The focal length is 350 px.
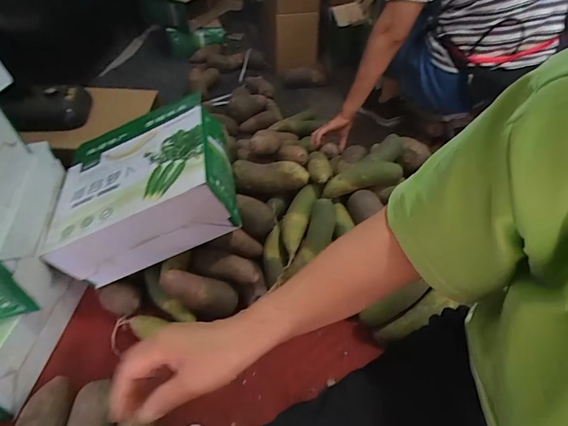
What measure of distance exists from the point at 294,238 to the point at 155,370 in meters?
0.47

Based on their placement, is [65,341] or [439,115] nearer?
[65,341]

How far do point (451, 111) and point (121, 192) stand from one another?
0.90 metres

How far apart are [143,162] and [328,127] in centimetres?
52.6

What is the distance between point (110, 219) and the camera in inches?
25.43

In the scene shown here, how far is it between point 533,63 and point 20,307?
125.3 centimetres

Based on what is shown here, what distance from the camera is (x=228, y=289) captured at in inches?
29.63

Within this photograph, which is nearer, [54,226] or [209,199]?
[209,199]

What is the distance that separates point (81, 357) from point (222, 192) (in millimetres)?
459

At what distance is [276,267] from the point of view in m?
0.75

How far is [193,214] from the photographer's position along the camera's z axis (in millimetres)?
663

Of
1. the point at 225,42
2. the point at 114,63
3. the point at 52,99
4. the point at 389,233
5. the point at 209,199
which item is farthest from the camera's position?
the point at 225,42

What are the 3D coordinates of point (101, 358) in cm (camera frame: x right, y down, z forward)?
(-39.2, 31.3, 76.0)

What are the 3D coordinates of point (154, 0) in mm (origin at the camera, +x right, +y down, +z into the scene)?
(-610, -1002, 1672)

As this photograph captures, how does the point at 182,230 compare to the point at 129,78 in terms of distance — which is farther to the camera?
the point at 129,78

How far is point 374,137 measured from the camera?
1.34m

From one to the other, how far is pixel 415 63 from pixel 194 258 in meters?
0.84

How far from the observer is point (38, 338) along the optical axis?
2.206 ft

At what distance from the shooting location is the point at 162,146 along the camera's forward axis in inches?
29.27

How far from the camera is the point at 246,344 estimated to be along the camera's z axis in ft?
1.01

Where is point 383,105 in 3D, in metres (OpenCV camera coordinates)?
(0.374, -0.402, 1.329)

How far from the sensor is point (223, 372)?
0.30 meters

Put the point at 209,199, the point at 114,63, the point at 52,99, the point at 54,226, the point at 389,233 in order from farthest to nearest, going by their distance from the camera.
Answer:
the point at 114,63, the point at 52,99, the point at 54,226, the point at 209,199, the point at 389,233
